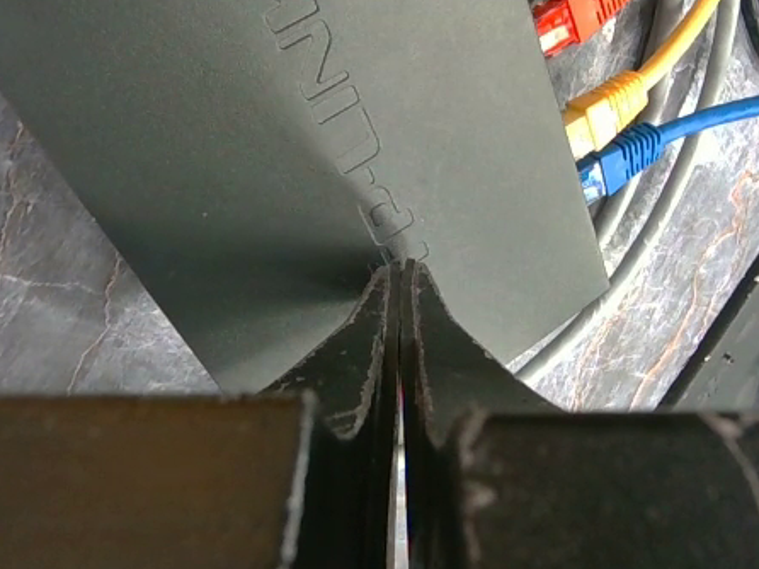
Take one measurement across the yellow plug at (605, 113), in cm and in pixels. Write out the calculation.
Actual size ~ 1.3 cm
Opposite edges: (593, 90), (616, 132)
Apparent size = sqrt((616 - 593)**2 + (132 - 90)**2) = 48 px
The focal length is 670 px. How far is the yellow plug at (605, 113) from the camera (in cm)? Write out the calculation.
Depth = focal length * actual size / apparent size = 670 * 1.3 / 48 = 18.1 cm
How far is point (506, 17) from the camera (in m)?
0.144
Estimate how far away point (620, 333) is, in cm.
25.0
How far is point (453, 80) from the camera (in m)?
0.144
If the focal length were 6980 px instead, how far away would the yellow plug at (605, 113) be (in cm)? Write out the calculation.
Depth = focal length * actual size / apparent size = 6980 * 1.3 / 48 = 189.0 cm
